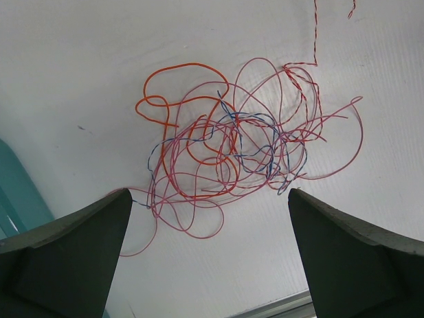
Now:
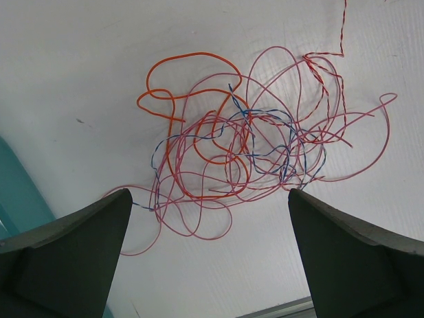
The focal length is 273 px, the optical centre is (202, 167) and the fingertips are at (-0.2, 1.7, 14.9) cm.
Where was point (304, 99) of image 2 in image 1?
[285, 105]
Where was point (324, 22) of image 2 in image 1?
[299, 37]
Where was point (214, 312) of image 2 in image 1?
[209, 312]
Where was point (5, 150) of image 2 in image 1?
[9, 155]
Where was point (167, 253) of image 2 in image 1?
[163, 252]
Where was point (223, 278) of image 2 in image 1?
[217, 276]
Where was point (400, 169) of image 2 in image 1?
[375, 166]
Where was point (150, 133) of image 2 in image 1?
[146, 138]
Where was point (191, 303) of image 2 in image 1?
[186, 303]
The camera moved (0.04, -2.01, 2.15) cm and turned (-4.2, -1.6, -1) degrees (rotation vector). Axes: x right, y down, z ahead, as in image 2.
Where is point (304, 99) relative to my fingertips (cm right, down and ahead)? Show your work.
Match in image 1: (285, 105)
Lens distortion: small
Without the rotation = (285, 105) rotated by (4.2, 1.6, 1) degrees = (296, 84)
Parallax in y = 84 - 99 = -15 px
Pixels from centre = 84 - 167 = -83 px
Depth = (focal length * move down - pixels from centre * move ahead) / parallax = (273 * (-2.01) - (-83) * 2.15) / (-15) = (-548.73 - (-178.45)) / (-15) = -370.28 / (-15) = 24.7 cm
Right of the camera ≈ 9.5 cm
Down from the camera ≈ -6.3 cm
From the fingertips = (right, down, depth) - fingertips = (9.5, -6.3, 24.7) - (-0.2, 1.7, 14.9) = (9.7, -8.0, 9.8) cm
Between the fingers? no
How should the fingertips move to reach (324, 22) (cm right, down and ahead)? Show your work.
Match in image 1: (299, 37)
Lens distortion: small
Without the rotation = (299, 37) rotated by (4.2, 1.6, 1) degrees = (314, 12)
Parallax in x = 314 - 324 = -10 px
Pixels from centre = 314 - 202 = 112 px
Depth = (focal length * move right - pixels from centre * move ahead) / parallax = (273 * 0.04 - 112 * 2.15) / (-10) = (10.92 - 240.8) / (-10) = -229.88 / (-10) = 23.0 cm
Right of the camera ≈ 10.7 cm
Down from the camera ≈ -12.7 cm
From the fingertips = (right, down, depth) - fingertips = (10.7, -12.7, 23.0) - (-0.2, 1.7, 14.9) = (10.9, -14.4, 8.1) cm
Between the fingers? no
